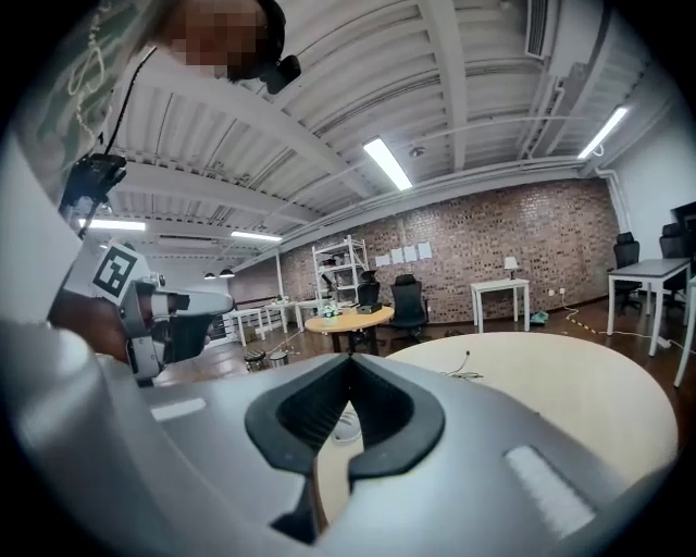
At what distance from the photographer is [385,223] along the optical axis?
3283mm

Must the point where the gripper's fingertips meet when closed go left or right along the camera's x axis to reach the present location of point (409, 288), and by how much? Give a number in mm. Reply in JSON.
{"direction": "right", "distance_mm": 932}

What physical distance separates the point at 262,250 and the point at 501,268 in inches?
256.30

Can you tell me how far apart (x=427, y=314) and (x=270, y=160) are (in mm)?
3117

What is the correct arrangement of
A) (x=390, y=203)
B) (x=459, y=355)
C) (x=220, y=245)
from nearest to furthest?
(x=459, y=355)
(x=390, y=203)
(x=220, y=245)

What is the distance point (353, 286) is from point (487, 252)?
2.470 meters

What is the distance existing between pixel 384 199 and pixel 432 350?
282.0 centimetres

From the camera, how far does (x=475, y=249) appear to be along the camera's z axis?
2.413m

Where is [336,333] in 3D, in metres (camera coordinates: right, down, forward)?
(-0.149, 0.610, 1.604)

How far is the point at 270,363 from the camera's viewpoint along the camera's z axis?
2195 mm

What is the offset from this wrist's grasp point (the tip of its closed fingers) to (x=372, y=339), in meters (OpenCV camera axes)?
(0.232, 0.655, 1.555)

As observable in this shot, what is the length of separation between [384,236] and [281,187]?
2.199 meters

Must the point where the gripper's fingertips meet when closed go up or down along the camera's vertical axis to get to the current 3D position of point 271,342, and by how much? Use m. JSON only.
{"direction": "down", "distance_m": 1.492}

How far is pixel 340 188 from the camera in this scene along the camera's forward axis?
302.2 centimetres

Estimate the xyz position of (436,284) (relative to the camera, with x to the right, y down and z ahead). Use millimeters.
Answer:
(1557, 203, 2795)

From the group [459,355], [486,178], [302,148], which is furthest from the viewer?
[486,178]

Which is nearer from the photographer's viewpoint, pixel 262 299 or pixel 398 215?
pixel 398 215

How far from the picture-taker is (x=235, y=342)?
11.331 ft

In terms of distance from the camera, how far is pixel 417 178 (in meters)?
2.853

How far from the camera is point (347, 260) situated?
10.967ft

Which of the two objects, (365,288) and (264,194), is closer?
(365,288)

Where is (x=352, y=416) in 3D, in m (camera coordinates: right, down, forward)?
(0.004, 0.393, 0.367)

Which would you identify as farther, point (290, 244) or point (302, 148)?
point (290, 244)

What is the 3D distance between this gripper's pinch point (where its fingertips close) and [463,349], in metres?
0.750

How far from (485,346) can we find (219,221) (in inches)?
185.90

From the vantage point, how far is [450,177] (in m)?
2.132

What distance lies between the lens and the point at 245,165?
6.036ft
